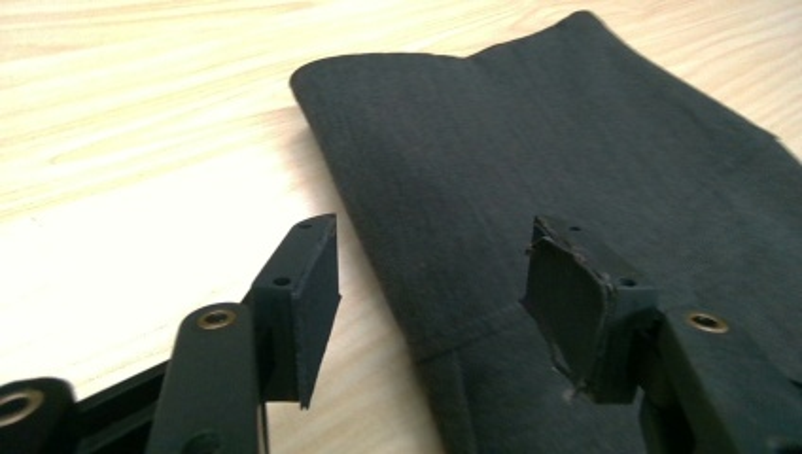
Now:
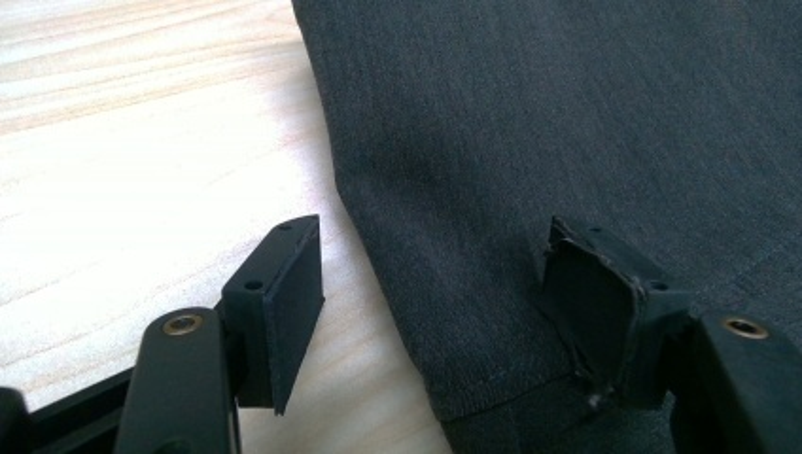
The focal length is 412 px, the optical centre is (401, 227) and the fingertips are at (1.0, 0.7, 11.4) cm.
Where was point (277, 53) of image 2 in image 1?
[282, 122]
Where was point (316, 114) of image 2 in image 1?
[315, 166]
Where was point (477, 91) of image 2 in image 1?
[424, 129]
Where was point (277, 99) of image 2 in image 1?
[283, 156]
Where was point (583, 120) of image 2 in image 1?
[508, 146]
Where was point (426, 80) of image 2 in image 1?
[387, 122]
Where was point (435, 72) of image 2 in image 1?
[393, 118]
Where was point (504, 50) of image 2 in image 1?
[441, 105]
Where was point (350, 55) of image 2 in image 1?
[333, 113]
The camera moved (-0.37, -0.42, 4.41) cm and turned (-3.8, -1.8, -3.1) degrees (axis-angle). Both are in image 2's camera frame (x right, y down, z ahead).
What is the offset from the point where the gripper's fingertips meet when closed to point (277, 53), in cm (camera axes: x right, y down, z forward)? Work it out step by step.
Same point in image 1: (282, 122)
Lens distortion: small
Corrected for the turn = (282, 122) rotated by (3.8, 1.8, 3.1) degrees = (300, 87)
Shift in y = 87 - 53 = 34 px
Pixels from centre = 87 - 227 = -140 px
Depth = (focal length × move down - pixels from centre × move ahead) / shift = (412 × (-0.42) - (-140) × 4.41) / 34 = (-173.04 - (-617.4)) / 34 = 444.36 / 34 = 13.1 cm
Right of the camera = (x - centre x) × depth / focal length = (277 - 401) × 13.1 / 412 = -3.9 cm
Down from the camera = (y - centre y) × depth / focal length = (53 - 227) × 13.1 / 412 = -5.5 cm
Offset = (right, down, depth) - fingertips = (-3.9, -5.5, 13.1) - (1.0, 0.7, 11.4) = (-4.9, -6.2, 1.7) cm
Would closing now pinch that exact spot? no
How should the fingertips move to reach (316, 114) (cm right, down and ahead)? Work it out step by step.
Same point in image 1: (315, 166)
Lens distortion: small
Corrected for the turn = (315, 166) rotated by (3.8, 1.8, 3.1) degrees = (332, 134)
Shift in y = 134 - 114 = 20 px
Pixels from centre = 134 - 227 = -93 px
Depth = (focal length × move down - pixels from centre × move ahead) / shift = (412 × (-0.42) - (-93) × 4.41) / 20 = (-173.04 - (-410.13)) / 20 = 237.09 / 20 = 11.9 cm
Right of the camera = (x - centre x) × depth / focal length = (316 - 401) × 11.9 / 412 = -2.5 cm
Down from the camera = (y - centre y) × depth / focal length = (114 - 227) × 11.9 / 412 = -3.3 cm
Offset = (right, down, depth) - fingertips = (-2.5, -3.3, 11.9) - (1.0, 0.7, 11.4) = (-3.5, -4.0, 0.5) cm
Would closing now pinch that exact spot? no
